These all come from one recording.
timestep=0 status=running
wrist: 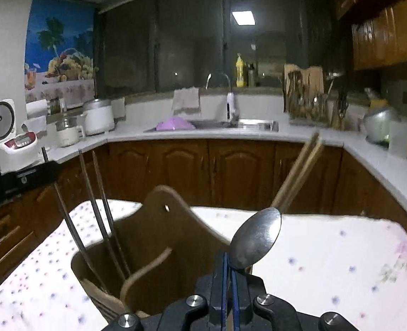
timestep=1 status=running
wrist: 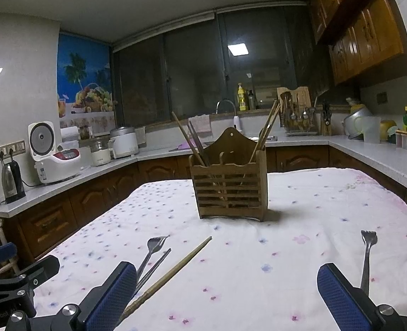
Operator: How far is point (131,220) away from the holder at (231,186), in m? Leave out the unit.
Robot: 0.261
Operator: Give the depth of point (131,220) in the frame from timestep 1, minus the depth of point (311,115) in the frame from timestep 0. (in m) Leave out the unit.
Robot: -0.794
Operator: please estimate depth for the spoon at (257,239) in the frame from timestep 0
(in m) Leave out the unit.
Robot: 0.100
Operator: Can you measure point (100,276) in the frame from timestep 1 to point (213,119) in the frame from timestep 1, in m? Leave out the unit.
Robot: 1.864
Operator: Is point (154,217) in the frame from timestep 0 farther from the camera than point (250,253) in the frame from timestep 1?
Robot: no
